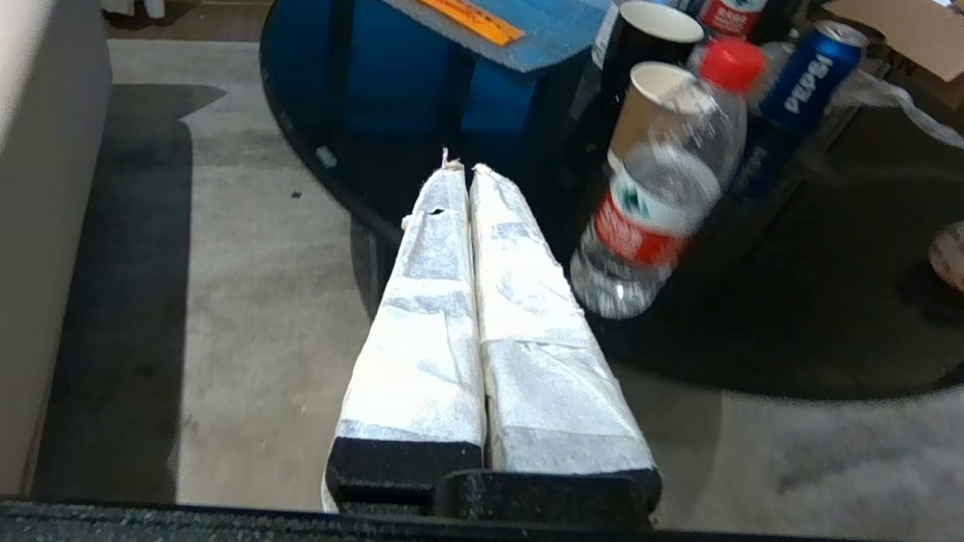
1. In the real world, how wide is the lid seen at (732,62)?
Just about 3.1 cm.
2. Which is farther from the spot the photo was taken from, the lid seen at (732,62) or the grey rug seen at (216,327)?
The grey rug is more distant.
